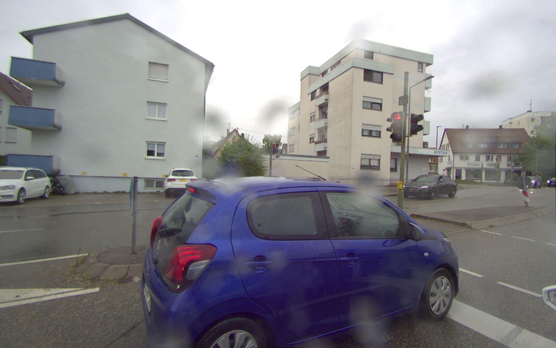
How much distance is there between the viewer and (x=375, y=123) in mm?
30300

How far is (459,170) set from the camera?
6767 centimetres

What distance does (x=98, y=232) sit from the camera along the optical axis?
18.5 metres

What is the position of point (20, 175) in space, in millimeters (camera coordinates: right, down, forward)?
(-10852, -4, 11909)

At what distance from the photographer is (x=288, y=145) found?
168 feet

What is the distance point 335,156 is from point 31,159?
25.6 meters

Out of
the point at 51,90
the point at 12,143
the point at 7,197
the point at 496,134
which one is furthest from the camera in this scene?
the point at 496,134

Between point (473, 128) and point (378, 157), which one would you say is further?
point (473, 128)

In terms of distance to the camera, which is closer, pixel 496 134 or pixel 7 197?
pixel 7 197

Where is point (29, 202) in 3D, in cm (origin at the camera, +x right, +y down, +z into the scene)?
(-1020, 104, 1163)

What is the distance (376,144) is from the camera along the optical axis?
99.7 ft

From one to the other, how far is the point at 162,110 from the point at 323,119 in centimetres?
1934

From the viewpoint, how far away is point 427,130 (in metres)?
35.0

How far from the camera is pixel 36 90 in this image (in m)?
17.4

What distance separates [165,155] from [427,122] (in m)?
30.5

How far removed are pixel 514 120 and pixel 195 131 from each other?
83.9 meters

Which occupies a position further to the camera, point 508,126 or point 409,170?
point 508,126

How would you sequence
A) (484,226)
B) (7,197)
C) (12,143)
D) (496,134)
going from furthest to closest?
(496,134) → (12,143) → (7,197) → (484,226)

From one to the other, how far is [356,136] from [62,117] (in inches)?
963

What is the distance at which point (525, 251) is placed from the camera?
12.4 m

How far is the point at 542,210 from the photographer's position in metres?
11.7

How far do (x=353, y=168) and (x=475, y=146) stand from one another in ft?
178

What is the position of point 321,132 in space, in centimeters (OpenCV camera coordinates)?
(524, -532, 3650)
